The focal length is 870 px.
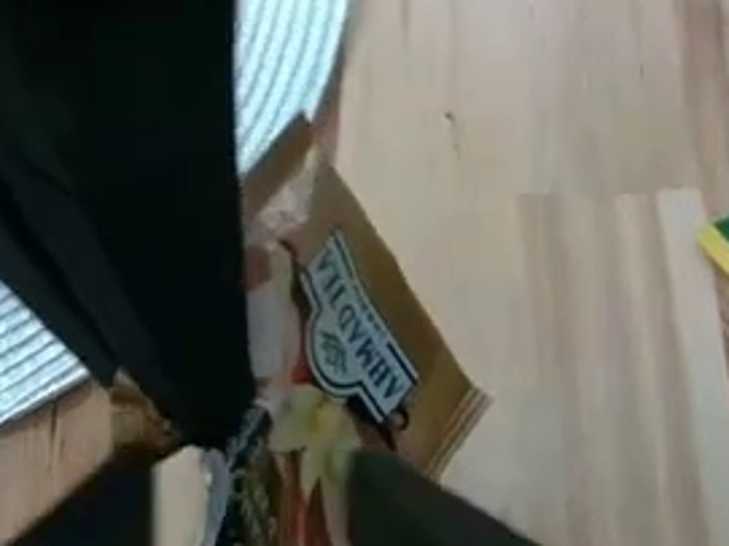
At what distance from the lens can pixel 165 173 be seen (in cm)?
10.2

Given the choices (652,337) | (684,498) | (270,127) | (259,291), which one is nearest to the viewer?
(259,291)

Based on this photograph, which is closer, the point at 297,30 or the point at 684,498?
the point at 684,498

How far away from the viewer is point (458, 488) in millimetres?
191

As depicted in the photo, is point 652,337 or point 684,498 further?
point 652,337

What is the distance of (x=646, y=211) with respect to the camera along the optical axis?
22.4 centimetres

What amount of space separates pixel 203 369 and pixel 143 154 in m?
0.028

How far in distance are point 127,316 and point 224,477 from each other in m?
0.027

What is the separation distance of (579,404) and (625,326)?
0.071 ft

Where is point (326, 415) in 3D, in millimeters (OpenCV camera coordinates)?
(-6, 20, 125)

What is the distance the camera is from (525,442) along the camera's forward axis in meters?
0.195

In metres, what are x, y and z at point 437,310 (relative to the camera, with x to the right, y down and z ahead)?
(0.016, 0.009, 0.216)

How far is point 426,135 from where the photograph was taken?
0.807 ft

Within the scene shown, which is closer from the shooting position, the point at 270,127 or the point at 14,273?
the point at 14,273

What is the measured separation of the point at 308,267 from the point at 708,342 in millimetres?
113

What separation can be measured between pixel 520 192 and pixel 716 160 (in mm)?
45

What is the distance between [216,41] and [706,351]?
0.138m

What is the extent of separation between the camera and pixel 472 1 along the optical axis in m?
0.272

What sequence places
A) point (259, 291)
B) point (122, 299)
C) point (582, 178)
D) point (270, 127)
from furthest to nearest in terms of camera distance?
point (270, 127), point (582, 178), point (259, 291), point (122, 299)

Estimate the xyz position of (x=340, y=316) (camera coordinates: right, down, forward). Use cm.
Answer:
(-0.4, 0.6, 12.9)

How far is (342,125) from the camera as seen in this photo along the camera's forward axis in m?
0.252

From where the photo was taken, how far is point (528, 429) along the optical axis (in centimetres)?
19.7

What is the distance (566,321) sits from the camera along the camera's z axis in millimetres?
210
